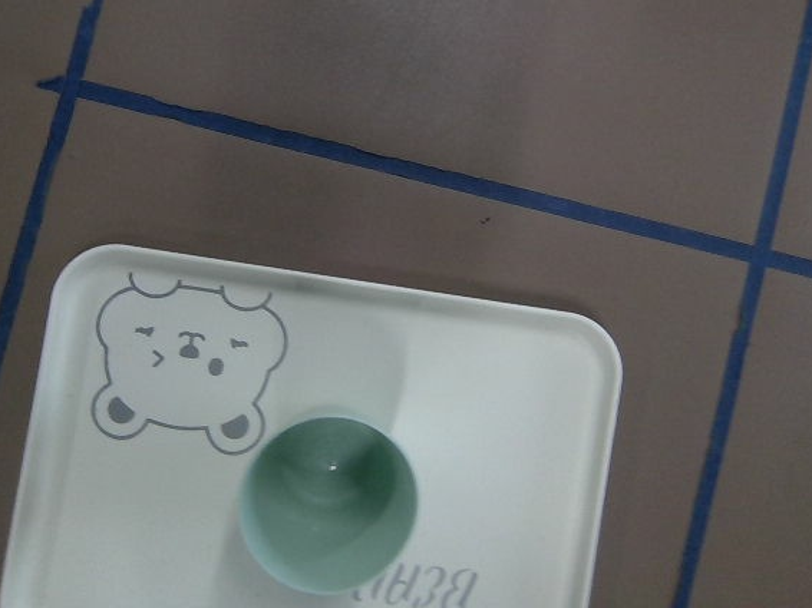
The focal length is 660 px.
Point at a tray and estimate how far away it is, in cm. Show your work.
Location: (181, 357)
Opposite edges: (30, 421), (602, 507)
Span in pixels = sqrt((602 - 30)**2 + (507 - 421)**2) = 578 px
Real span ~ 31.2 cm
Distance from the camera = focal length * real span / span in pixels = 660 * 31.2 / 578 = 35.6 cm
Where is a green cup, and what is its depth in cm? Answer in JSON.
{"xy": [327, 494], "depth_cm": 35.4}
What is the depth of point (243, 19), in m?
0.37
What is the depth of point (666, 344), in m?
0.38
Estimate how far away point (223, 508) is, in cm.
35.8
